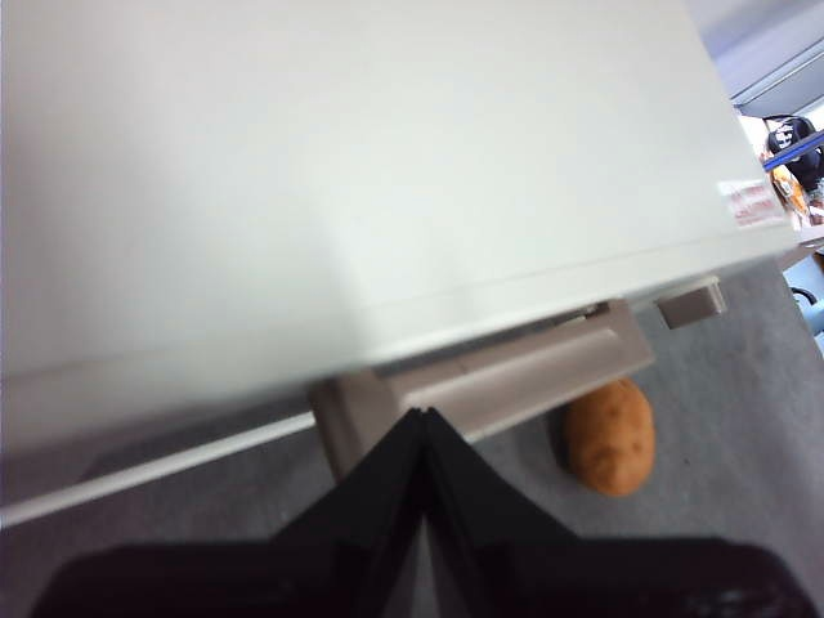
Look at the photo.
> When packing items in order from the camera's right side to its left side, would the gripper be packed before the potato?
no
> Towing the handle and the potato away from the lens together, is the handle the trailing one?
yes
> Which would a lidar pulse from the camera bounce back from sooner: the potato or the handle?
the handle
